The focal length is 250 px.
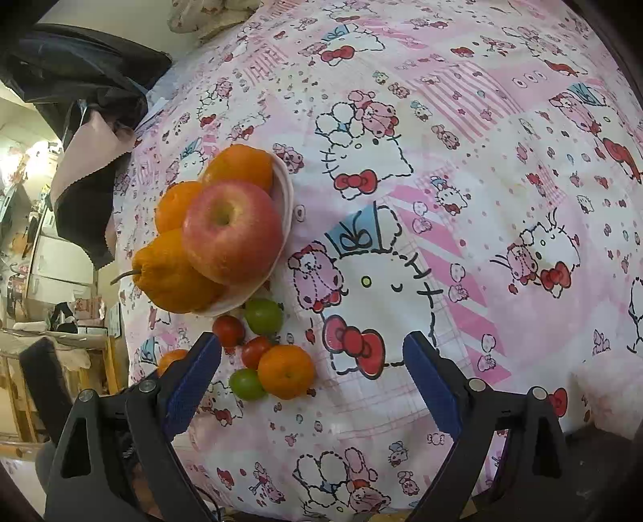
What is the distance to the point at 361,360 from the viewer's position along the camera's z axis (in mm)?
175

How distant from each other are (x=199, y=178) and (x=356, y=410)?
0.34 metres

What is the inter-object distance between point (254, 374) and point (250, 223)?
13.2 centimetres

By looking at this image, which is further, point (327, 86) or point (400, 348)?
point (327, 86)

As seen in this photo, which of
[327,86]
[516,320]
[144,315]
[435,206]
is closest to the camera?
[516,320]

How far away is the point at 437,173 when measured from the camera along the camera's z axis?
0.17 metres

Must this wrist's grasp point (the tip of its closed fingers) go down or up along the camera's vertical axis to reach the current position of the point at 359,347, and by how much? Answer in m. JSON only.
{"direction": "down", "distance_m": 0.025}

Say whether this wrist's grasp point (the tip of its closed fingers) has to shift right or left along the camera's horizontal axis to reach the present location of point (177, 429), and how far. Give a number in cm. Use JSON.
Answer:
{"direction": "left", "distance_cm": 4.4}

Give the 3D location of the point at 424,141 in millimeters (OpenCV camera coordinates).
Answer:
(101, -112, 184)

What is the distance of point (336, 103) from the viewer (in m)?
0.24

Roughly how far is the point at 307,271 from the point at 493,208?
165 mm

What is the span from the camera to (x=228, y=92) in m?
0.37

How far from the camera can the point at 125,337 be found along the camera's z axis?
14.29 inches

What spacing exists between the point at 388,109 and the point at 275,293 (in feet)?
0.71

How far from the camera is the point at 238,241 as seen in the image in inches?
6.39

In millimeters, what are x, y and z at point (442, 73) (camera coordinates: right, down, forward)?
(137, -203, 172)

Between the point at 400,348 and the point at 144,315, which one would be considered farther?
the point at 144,315

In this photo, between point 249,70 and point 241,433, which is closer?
point 241,433

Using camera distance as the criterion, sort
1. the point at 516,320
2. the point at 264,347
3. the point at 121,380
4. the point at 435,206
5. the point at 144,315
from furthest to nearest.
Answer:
1. the point at 121,380
2. the point at 144,315
3. the point at 264,347
4. the point at 435,206
5. the point at 516,320

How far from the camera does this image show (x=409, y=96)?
190mm

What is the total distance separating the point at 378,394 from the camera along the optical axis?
0.16 metres

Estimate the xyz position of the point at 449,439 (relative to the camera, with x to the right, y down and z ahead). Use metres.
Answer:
(0.097, 0.121, 0.122)

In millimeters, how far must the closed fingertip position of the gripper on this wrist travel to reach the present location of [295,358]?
61

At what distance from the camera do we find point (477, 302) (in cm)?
14.2

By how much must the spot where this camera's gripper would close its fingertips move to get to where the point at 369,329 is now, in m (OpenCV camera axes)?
(0.042, 0.011, 0.050)

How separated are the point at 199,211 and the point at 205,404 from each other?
0.692 feet

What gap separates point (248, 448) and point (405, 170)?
0.31 m
